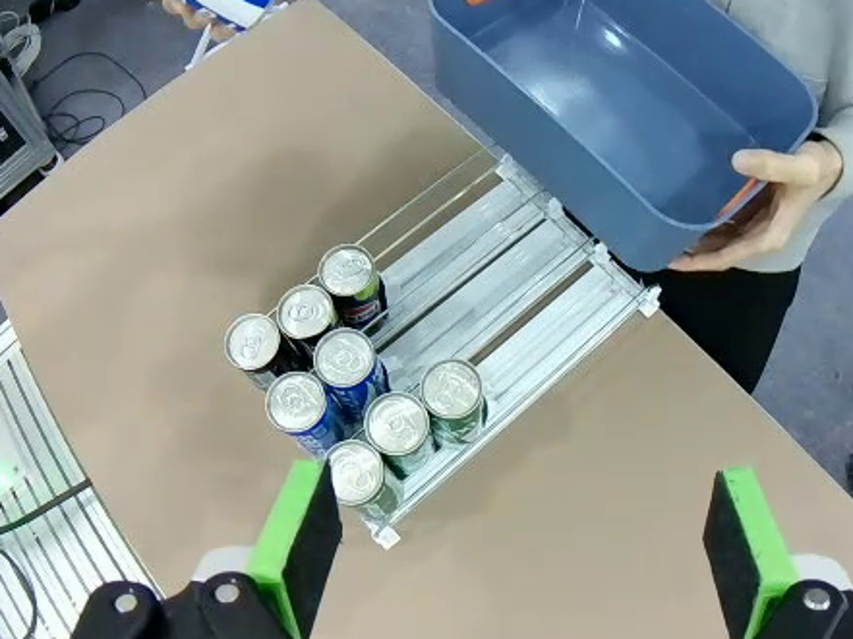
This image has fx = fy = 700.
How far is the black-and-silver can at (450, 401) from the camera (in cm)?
56.0
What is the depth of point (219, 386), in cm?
69.4
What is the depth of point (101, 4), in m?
2.085
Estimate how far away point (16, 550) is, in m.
0.716
